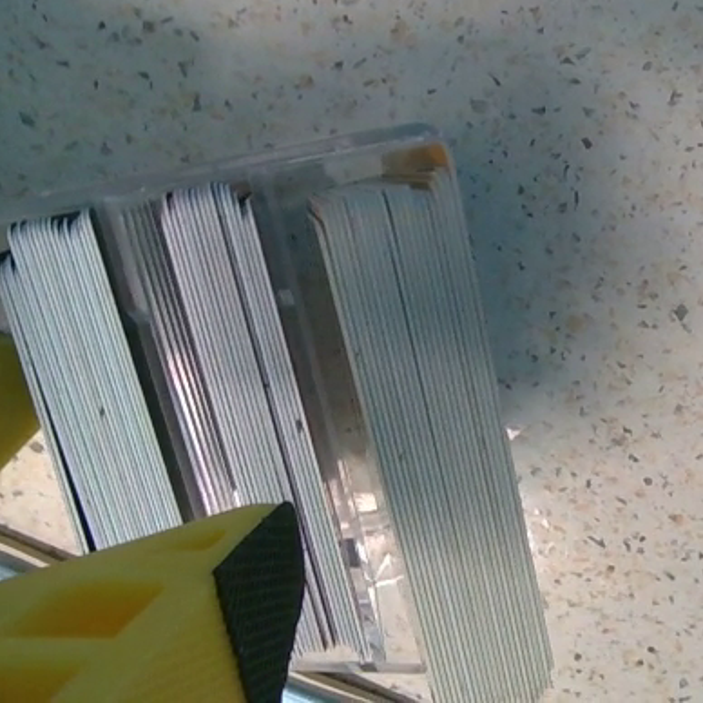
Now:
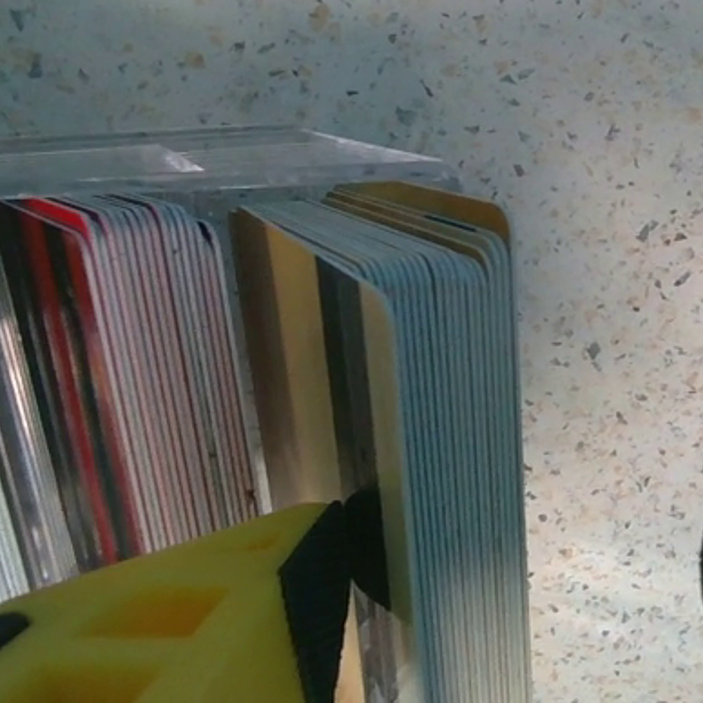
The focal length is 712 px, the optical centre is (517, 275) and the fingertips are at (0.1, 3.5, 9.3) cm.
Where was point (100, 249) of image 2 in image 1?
[172, 221]
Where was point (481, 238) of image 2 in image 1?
[431, 173]
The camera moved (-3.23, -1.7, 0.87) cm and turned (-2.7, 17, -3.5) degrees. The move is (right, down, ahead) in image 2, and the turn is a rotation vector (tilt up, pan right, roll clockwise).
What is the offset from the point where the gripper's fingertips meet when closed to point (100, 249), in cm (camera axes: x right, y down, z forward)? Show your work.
Match in image 1: (172, 221)
Lens distortion: small
With the camera's turn undone = (172, 221) rotated by (2.7, -17, 3.5) degrees = (-140, 137)
Disparity in x = -140 - 100 = -240 px
Pixels from centre = -140 - 517 = -657 px
Depth = (focal length × move right - pixels from centre × move ahead) / disparity = (712 × (-3.23) - (-657) × 0.87) / (-240) = (-2299.76 - (-571.59)) / (-240) = -1728.17 / (-240) = 7.2 cm
Right of the camera = (x - centre x) × depth / focal length = (100 - 517) × 7.2 / 712 = -4.2 cm
Down from the camera = (y - centre y) × depth / focal length = (249 - 275) × 7.2 / 712 = -0.3 cm
Offset = (right, down, depth) - fingertips = (-4.2, -0.3, 7.2) - (0.1, 3.5, 9.3) = (-4.3, -3.8, -2.1) cm
Between the fingers? no
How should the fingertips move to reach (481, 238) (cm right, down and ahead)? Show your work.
Match in image 1: (431, 173)
Lens distortion: small
With the camera's turn undone = (431, 173) rotated by (2.7, -17, 3.5) degrees = (208, 116)
Disparity in x = 208 - 481 = -273 px
Pixels from centre = 208 - 517 = -309 px
Depth = (focal length × move right - pixels from centre × move ahead) / disparity = (712 × (-3.23) - (-309) × 0.87) / (-273) = (-2299.76 - (-268.83)) / (-273) = -2030.93 / (-273) = 7.4 cm
Right of the camera = (x - centre x) × depth / focal length = (481 - 517) × 7.4 / 712 = -0.4 cm
Down from the camera = (y - centre y) × depth / focal length = (238 - 275) × 7.4 / 712 = -0.4 cm
Offset = (right, down, depth) - fingertips = (-0.4, -0.4, 7.4) - (0.1, 3.5, 9.3) = (-0.5, -3.9, -1.9) cm
Between the fingers? no
